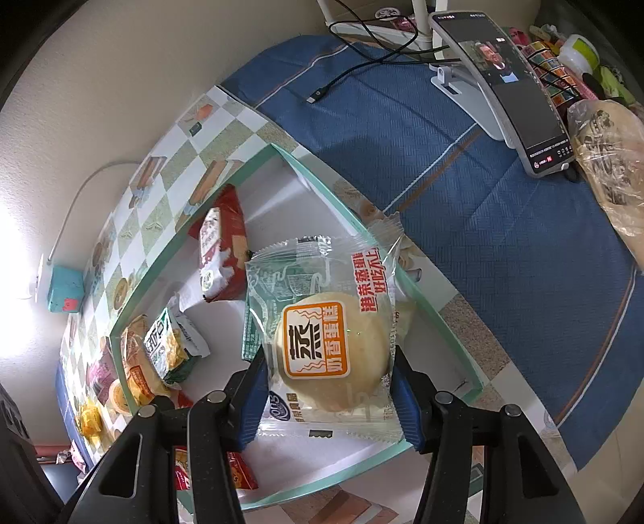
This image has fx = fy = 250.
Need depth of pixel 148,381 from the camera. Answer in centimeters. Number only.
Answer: 17.3
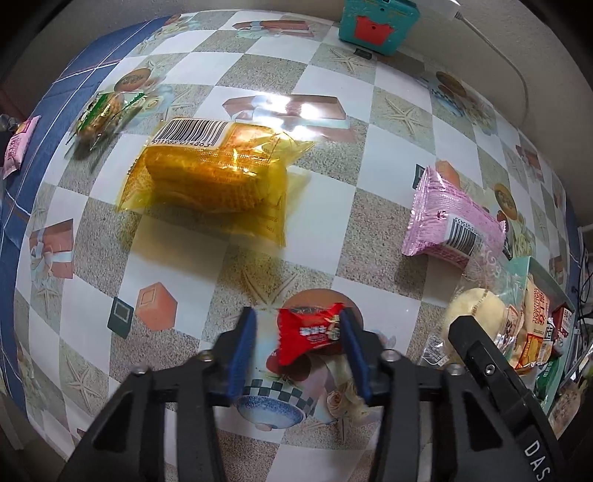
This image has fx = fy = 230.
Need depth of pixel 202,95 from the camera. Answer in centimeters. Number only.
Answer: 13.1
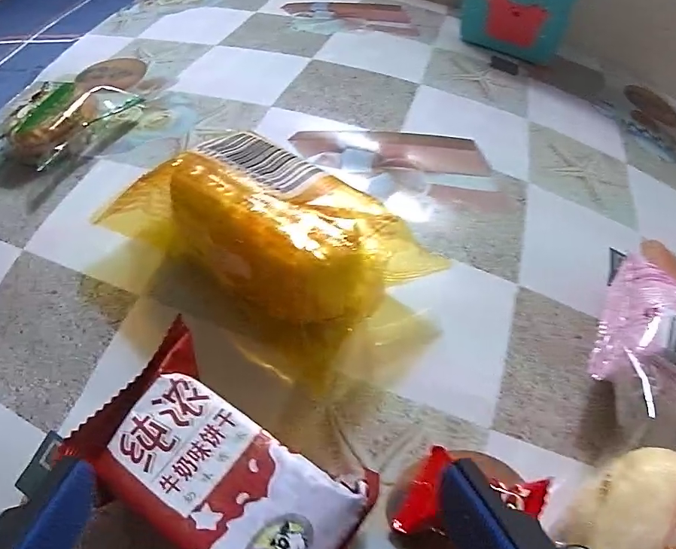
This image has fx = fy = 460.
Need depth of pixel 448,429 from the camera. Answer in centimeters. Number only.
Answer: 13.9
